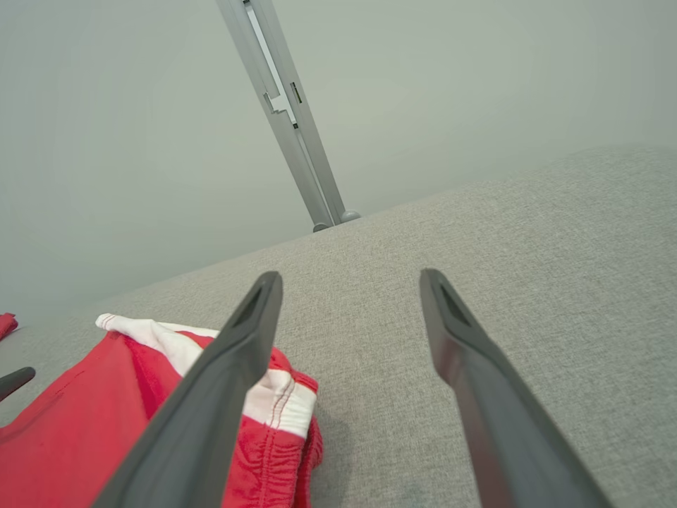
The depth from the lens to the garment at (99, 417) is 10 inches.
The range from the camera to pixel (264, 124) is 24 inches.
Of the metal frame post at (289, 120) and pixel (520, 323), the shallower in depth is pixel (520, 323).
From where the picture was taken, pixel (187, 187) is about 27 inches away.
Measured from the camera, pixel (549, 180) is 14 inches away.
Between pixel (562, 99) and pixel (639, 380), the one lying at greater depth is pixel (562, 99).
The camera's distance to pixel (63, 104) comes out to 23 inches.
